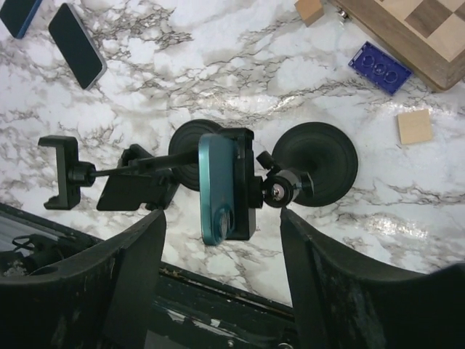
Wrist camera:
I need the approach-axis distance from the fingertips to the chessboard seen at (422, 32). Report lengths in inches. Just the number. 8.7
How much distance separates the camera from the teal phone seen at (216, 149)? Report lengths in inches. Just the number. 7.3
